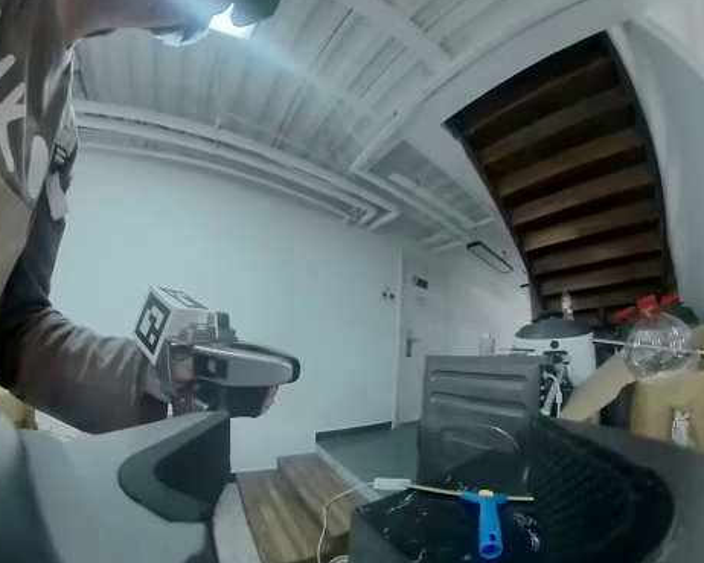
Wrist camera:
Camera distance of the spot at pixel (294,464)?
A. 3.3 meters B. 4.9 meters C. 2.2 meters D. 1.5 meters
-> D. 1.5 meters
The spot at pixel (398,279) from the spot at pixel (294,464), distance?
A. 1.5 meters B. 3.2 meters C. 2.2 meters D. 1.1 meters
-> C. 2.2 meters
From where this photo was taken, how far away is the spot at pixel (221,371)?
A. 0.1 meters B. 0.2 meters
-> B. 0.2 meters
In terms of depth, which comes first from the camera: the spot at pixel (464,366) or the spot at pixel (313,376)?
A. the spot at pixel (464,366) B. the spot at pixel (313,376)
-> A. the spot at pixel (464,366)
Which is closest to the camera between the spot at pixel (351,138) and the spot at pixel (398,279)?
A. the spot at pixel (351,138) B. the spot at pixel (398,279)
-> A. the spot at pixel (351,138)
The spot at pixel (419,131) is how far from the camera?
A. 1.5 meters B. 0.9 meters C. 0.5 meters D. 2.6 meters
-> A. 1.5 meters
